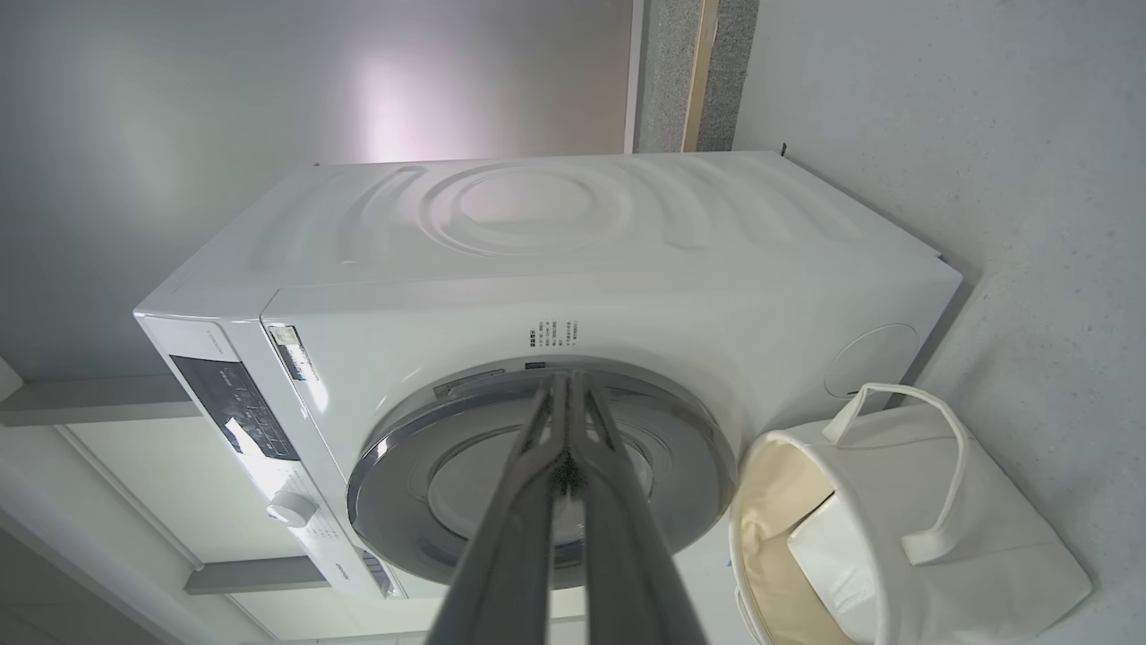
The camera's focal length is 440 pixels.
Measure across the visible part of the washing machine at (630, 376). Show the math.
Actual size: about 79.5 cm
Edge pixels: (187, 389), (906, 369)
Size in the image = sqrt((906 - 187)^2 + (389 - 369)^2) = 719 px
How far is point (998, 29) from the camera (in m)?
0.41
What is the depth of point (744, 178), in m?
0.66
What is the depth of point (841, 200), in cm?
59.6
